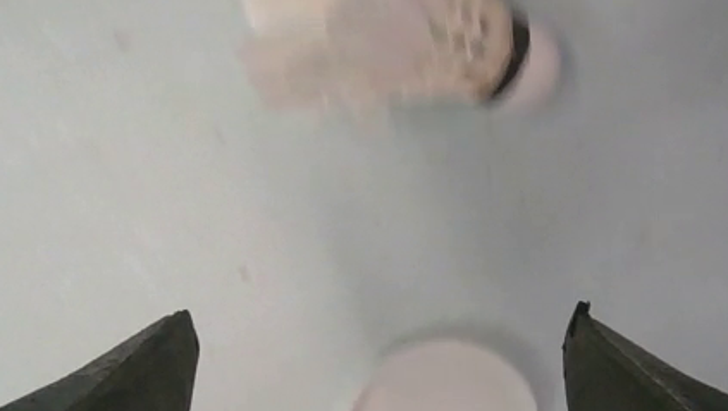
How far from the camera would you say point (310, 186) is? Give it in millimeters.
approx. 224mm

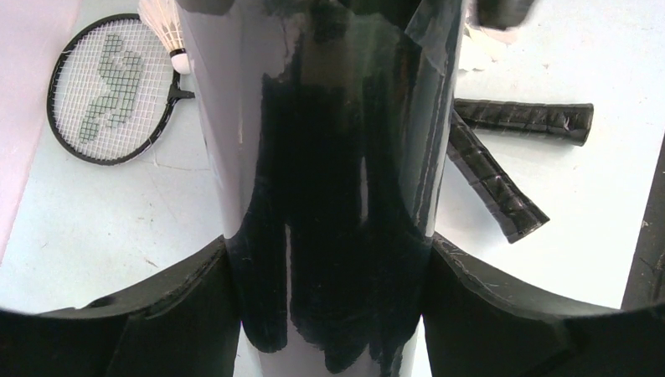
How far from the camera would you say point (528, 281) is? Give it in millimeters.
approx. 278mm

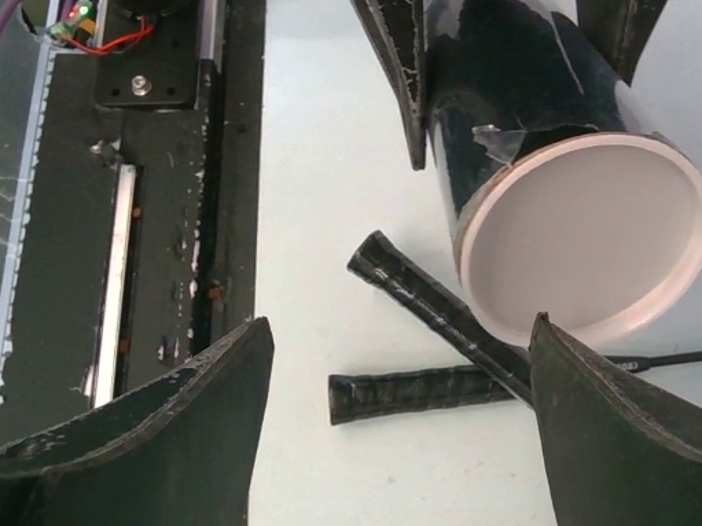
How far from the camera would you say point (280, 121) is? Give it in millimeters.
approx. 439mm

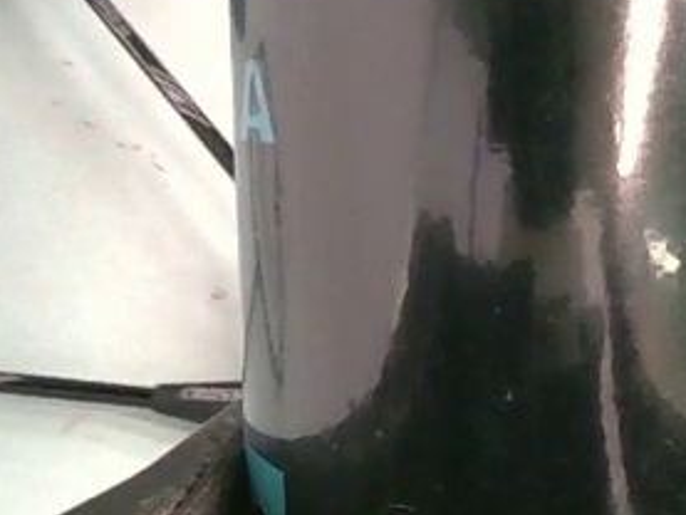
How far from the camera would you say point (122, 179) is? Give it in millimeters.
approx. 397mm

